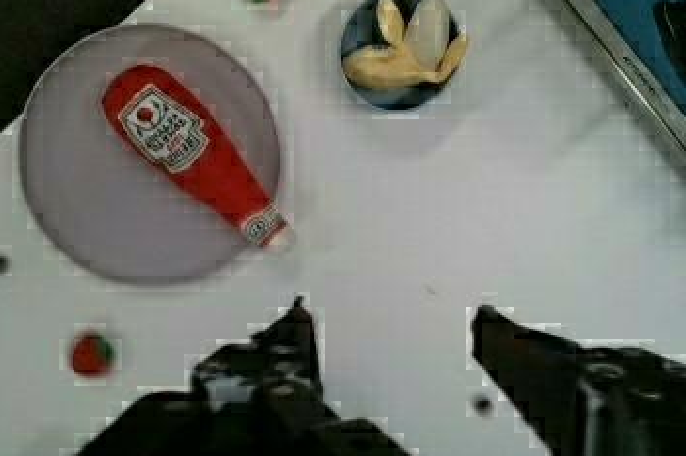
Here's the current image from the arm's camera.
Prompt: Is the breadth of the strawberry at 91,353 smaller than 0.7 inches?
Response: no

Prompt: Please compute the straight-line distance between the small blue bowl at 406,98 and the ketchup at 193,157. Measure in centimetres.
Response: Best guess: 21.3 centimetres.

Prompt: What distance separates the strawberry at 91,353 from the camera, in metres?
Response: I'd say 0.579 metres.

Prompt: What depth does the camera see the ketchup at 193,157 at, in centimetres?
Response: Estimated at 53.7 centimetres.

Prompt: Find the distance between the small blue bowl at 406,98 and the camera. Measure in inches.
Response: It's roughly 22.9 inches from the lens.

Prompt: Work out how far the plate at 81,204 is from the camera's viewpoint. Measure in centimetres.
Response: About 57.3 centimetres.

